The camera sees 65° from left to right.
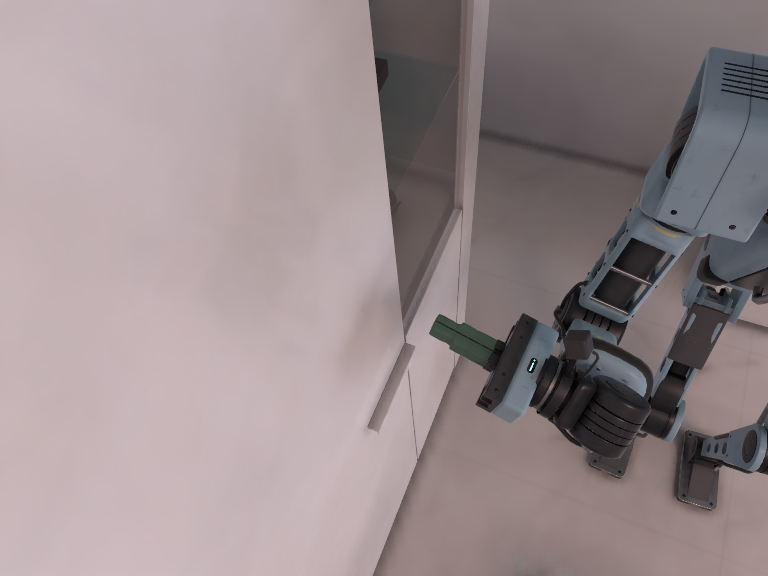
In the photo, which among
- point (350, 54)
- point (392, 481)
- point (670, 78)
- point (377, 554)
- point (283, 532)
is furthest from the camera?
point (670, 78)

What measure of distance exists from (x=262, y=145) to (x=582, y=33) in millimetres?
1701

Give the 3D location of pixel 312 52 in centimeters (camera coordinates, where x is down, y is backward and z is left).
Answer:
(-17.1, -44.2, 5.2)

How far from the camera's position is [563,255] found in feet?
6.588

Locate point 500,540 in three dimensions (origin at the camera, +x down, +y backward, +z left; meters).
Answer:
(0.652, -1.571, -0.301)

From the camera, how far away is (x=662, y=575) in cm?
150.1

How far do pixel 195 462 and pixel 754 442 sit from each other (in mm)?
1151

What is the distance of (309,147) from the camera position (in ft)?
1.585

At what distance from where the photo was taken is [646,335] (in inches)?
72.33

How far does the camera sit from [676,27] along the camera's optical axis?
1700 millimetres

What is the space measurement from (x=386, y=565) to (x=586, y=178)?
4.754 feet

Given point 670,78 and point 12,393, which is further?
point 670,78

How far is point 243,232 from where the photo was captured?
42.7 centimetres

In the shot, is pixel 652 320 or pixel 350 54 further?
pixel 652 320

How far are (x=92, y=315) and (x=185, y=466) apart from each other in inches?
7.21

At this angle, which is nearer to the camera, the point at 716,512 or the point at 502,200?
the point at 716,512

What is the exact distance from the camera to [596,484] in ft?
5.330

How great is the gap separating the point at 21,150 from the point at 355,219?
15.95 inches

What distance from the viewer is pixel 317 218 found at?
54.0 cm

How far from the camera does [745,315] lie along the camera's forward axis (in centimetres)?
179.3

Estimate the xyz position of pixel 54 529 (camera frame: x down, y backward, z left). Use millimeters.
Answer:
(132, -333, 181)

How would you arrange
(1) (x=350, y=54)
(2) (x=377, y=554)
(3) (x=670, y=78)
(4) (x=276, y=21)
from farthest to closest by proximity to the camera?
1. (3) (x=670, y=78)
2. (2) (x=377, y=554)
3. (1) (x=350, y=54)
4. (4) (x=276, y=21)

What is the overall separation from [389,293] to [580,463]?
1071 mm
